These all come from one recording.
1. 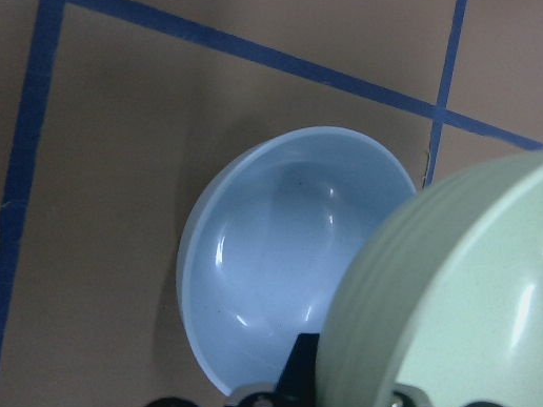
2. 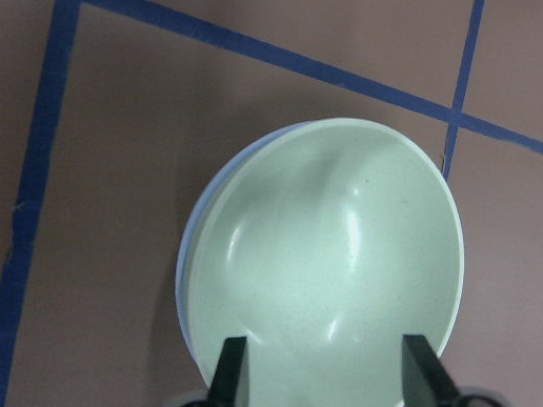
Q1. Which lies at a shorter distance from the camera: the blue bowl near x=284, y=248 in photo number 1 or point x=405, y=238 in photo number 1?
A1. point x=405, y=238 in photo number 1

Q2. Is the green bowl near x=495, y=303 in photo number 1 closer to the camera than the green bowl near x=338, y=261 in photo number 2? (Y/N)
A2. Y

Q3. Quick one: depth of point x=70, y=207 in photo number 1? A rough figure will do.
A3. 0.22 metres

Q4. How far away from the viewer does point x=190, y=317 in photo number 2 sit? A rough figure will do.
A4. 0.19 metres

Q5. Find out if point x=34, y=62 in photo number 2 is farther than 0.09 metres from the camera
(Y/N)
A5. Y

